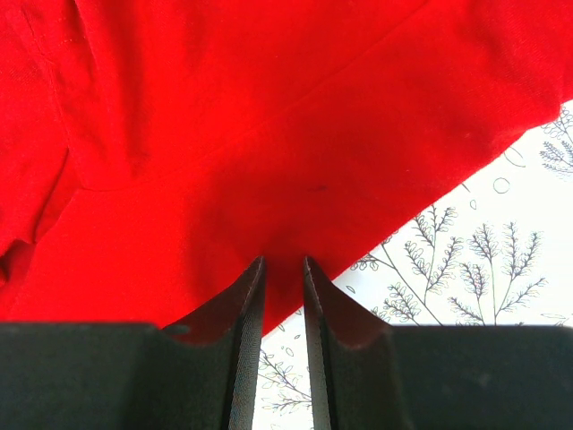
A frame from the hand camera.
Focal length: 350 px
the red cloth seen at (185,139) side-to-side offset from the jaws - left 38 mm
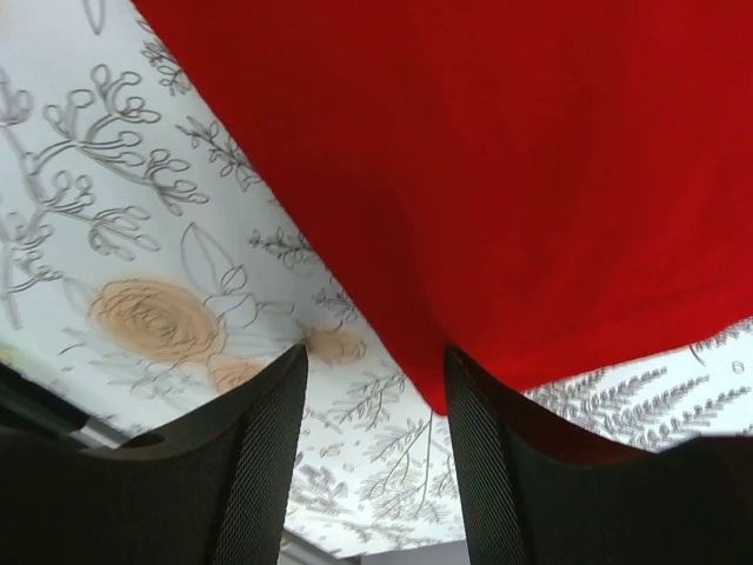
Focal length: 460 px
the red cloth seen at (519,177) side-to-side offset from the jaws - right 35 mm
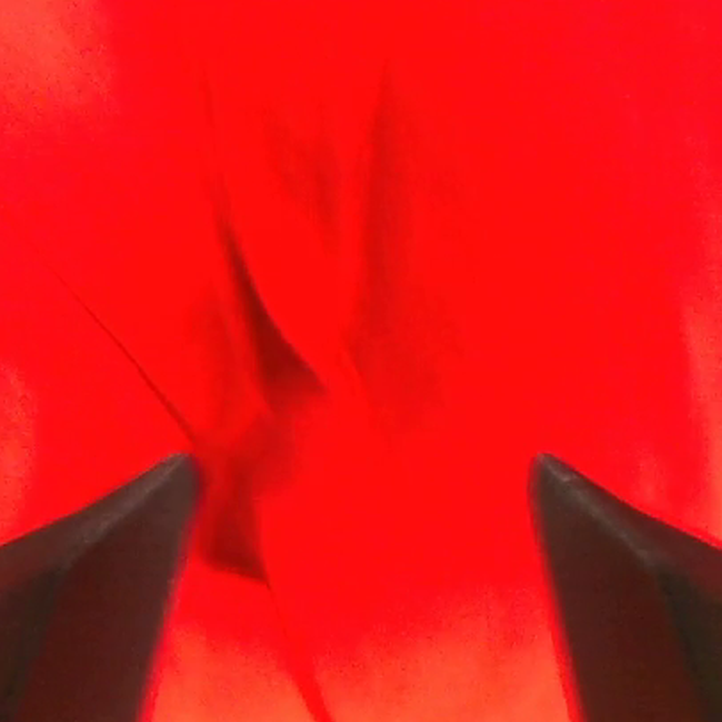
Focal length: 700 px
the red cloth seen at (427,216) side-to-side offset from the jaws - right 14 mm
